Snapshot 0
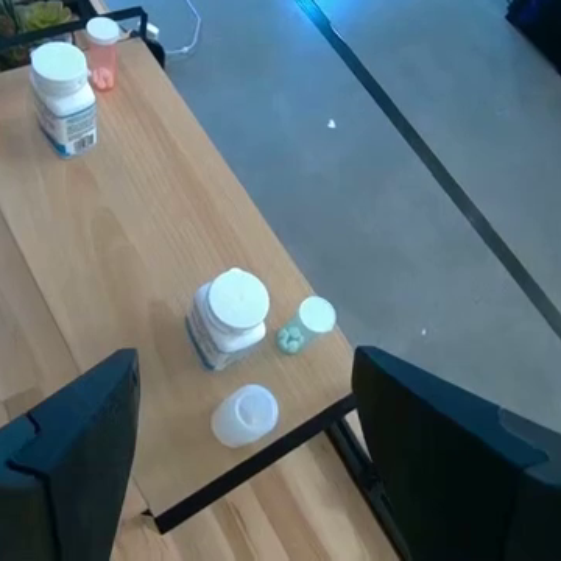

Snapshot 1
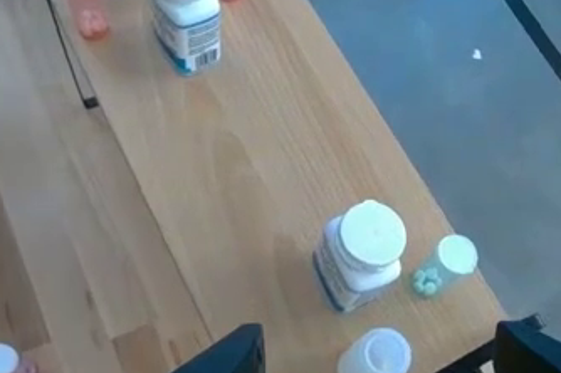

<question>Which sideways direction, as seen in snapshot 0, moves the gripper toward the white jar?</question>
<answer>Left</answer>
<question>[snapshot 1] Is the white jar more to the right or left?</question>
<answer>Right</answer>
